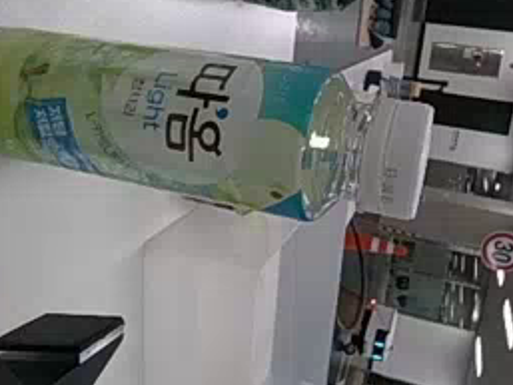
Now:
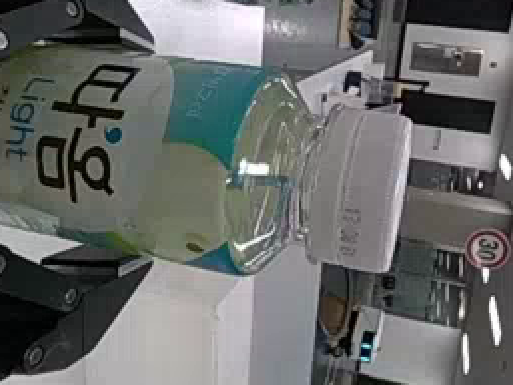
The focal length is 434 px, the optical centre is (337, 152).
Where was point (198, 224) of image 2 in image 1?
[283, 177]
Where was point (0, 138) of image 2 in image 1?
[140, 115]
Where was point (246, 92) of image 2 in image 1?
[315, 85]
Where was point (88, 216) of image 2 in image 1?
[200, 171]
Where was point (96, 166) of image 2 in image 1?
[210, 135]
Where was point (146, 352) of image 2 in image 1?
[198, 308]
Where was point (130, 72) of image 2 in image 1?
[230, 69]
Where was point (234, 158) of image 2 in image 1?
[309, 131]
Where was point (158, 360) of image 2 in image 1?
[208, 315]
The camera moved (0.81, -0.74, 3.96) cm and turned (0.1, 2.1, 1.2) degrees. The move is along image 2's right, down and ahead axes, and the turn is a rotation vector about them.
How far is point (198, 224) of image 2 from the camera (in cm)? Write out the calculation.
In image 1: (283, 177)
Lens distortion: small
Without the rotation = (283, 177) rotated by (-0.1, -2.1, -1.2) degrees = (267, 179)
Shift in x = 267 - 198 = 69 px
Pixels from centre = 267 - 337 = -70 px
Depth = (focal length * move right - pixels from centre * move ahead) / shift = (434 * 0.81 - (-70) * 3.96) / 69 = (351.54 - (-277.2)) / 69 = 628.74 / 69 = 9.1 cm
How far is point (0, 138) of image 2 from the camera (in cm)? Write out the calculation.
In image 1: (140, 115)
Lens distortion: small
Without the rotation = (140, 115) rotated by (-0.1, -2.1, -1.2) degrees = (120, 119)
Shift in x = 120 - 0 = 120 px
Pixels from centre = 120 - 337 = -217 px
Depth = (focal length * move right - pixels from centre * move ahead) / shift = (434 * 0.81 - (-217) * 3.96) / 120 = (351.54 - (-859.32)) / 120 = 1210.86 / 120 = 10.1 cm
